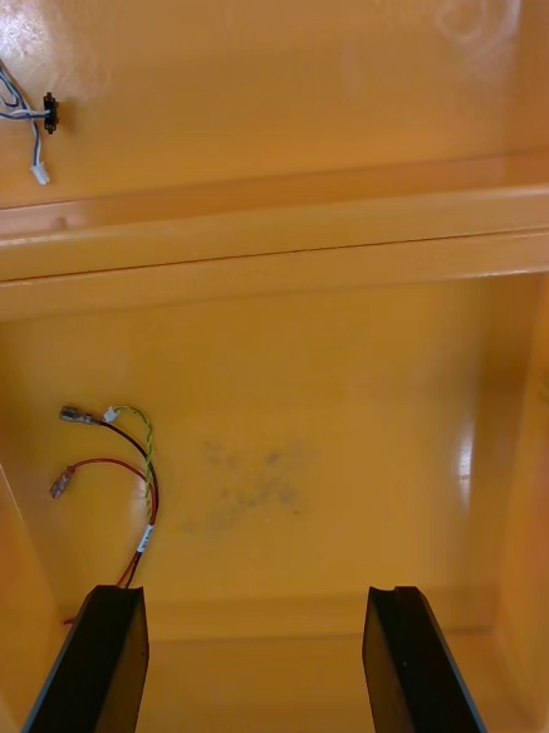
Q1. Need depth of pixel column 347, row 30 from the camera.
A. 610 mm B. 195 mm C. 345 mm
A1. B

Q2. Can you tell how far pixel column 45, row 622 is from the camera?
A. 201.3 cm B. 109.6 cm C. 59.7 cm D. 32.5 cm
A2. D

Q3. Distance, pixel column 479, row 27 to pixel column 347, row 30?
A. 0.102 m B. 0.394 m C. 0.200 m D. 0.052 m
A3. D

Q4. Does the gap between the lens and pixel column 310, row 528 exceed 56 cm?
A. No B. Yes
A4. A

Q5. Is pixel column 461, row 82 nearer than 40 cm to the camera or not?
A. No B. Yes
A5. B

